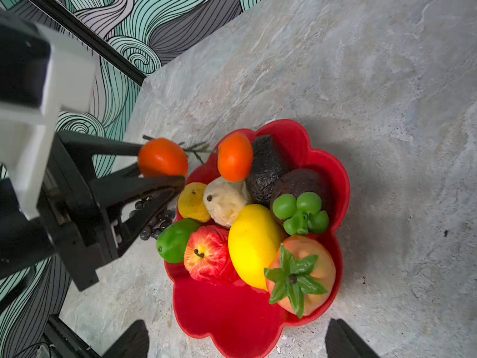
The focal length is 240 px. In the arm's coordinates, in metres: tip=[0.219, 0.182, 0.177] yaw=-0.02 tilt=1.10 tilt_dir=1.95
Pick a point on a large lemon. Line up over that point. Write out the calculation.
Large lemon: pixel (256, 234)
Going straight down, the gripper lands at: (350, 336)
Gap right in the picture ≈ -0.059 m
Gap up in the picture ≈ 0.085 m
Picture right, in the arm's axes = (cos(yaw), sin(yaw)) = (cos(-0.02), sin(-0.02)) = (1.000, -0.020)
Picture up, in the arm's axes = (-sin(yaw), cos(yaw)) = (0.020, 1.000)
Move = gap right · picture right + gap up · picture up = -0.059 · (1.000, -0.020) + 0.085 · (0.020, 1.000) = (-0.057, 0.086) m
New position = tip + move = (0.219, 0.182) + (-0.057, 0.086) = (0.162, 0.268) m
Distance to move = √((-0.057)² + 0.086²) = 0.103 m
Lined up already (within 0.02 m)? 0.103 ≥ 0.02, so no
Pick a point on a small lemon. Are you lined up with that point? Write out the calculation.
Small lemon: pixel (191, 209)
Going straight down, the gripper lands at: (350, 336)
Gap right in the picture ≈ -0.163 m
Gap up in the picture ≈ 0.142 m
Picture right, in the arm's axes = (cos(yaw), sin(yaw)) = (cos(-0.02), sin(-0.02)) = (1.000, -0.020)
Picture up, in the arm's axes = (-sin(yaw), cos(yaw)) = (0.020, 1.000)
Move = gap right · picture right + gap up · picture up = -0.163 · (1.000, -0.020) + 0.142 · (0.020, 1.000) = (-0.160, 0.145) m
New position = tip + move = (0.219, 0.182) + (-0.160, 0.145) = (0.059, 0.327) m
Distance to move = √((-0.160)² + 0.145²) = 0.216 m
Lined up (within 0.02 m)? 0.216 ≥ 0.02, so no
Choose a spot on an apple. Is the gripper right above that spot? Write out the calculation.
Apple: pixel (208, 264)
Going straight down, the gripper lands at: (350, 336)
Gap right in the picture ≈ -0.123 m
Gap up in the picture ≈ 0.066 m
Picture right, in the arm's axes = (cos(yaw), sin(yaw)) = (cos(-0.02), sin(-0.02)) = (1.000, -0.020)
Picture up, in the arm's axes = (-sin(yaw), cos(yaw)) = (0.020, 1.000)
Move = gap right · picture right + gap up · picture up = -0.123 · (1.000, -0.020) + 0.066 · (0.020, 1.000) = (-0.122, 0.068) m
New position = tip + move = (0.219, 0.182) + (-0.122, 0.068) = (0.097, 0.250) m
Distance to move = √((-0.122)² + 0.068²) = 0.140 m
Lined up (within 0.02 m)? 0.140 ≥ 0.02, so no
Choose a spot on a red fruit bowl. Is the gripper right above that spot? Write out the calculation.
Red fruit bowl: pixel (230, 313)
Going straight down, the gripper lands at: (350, 336)
Gap right in the picture ≈ -0.123 m
Gap up in the picture ≈ 0.021 m
Picture right, in the arm's axes = (cos(yaw), sin(yaw)) = (cos(-0.02), sin(-0.02)) = (1.000, -0.020)
Picture up, in the arm's axes = (-sin(yaw), cos(yaw)) = (0.020, 1.000)
Move = gap right · picture right + gap up · picture up = -0.123 · (1.000, -0.020) + 0.021 · (0.020, 1.000) = (-0.123, 0.023) m
New position = tip + move = (0.219, 0.182) + (-0.123, 0.023) = (0.096, 0.205) m
Distance to move = √((-0.123)² + 0.023²) = 0.125 m
Lined up (within 0.02 m)? 0.125 ≥ 0.02, so no
